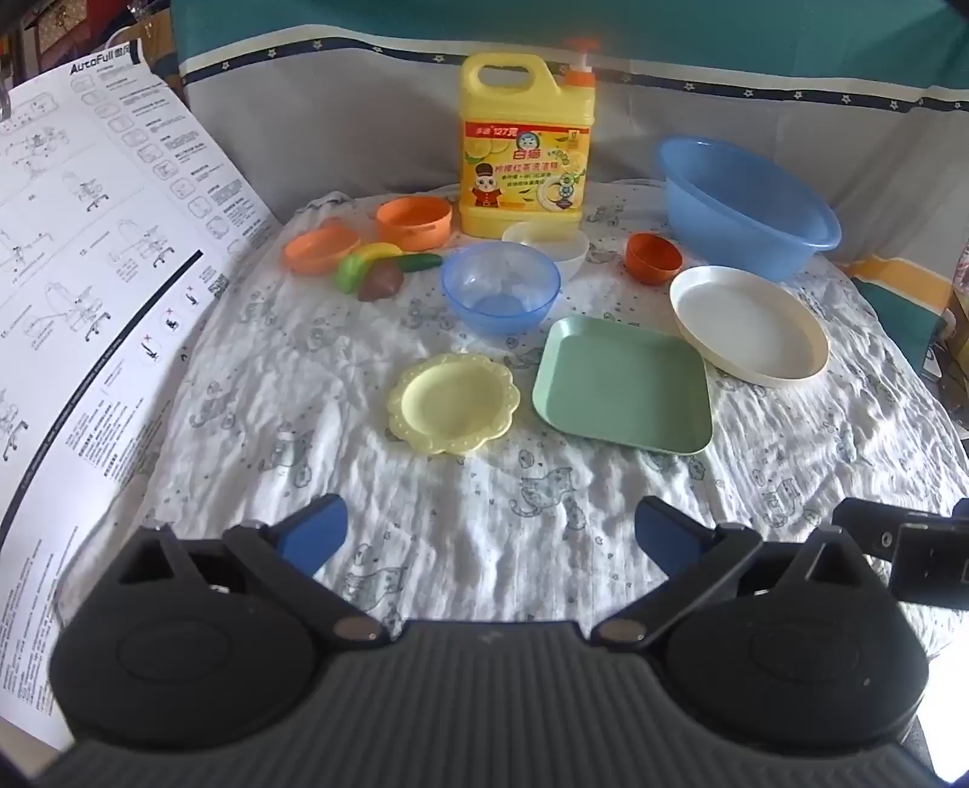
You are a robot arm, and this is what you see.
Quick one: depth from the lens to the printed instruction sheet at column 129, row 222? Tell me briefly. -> Estimated at 38.5cm.
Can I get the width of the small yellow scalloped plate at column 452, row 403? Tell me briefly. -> Somewhere near 9.8cm.
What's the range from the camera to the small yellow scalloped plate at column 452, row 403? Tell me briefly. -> Maybe 33.8cm.
